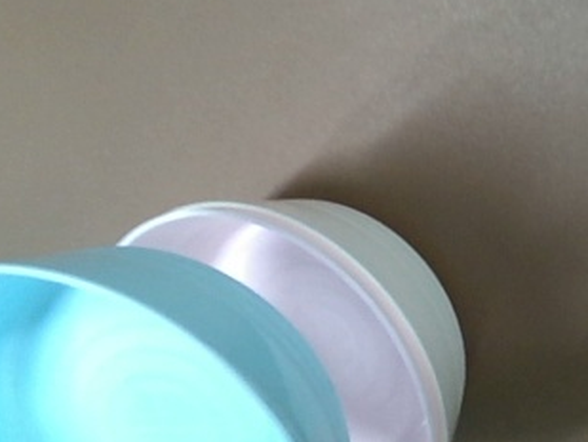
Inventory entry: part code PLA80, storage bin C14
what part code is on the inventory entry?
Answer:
The part code is PLA80.
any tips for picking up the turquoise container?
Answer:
Grip it gently by the rim
how much further is pixel <50, 231> than pixel <155, 225> from the cam
Tell me briefly.
Answer:
102 mm behind.
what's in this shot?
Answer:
A turquoise bowl-like container partly covers a second round one with a pale pink inside and an off-white outside, against a plain brownish background.
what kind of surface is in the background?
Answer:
It's a plain brownish-grey surface with a shadow across part of it.
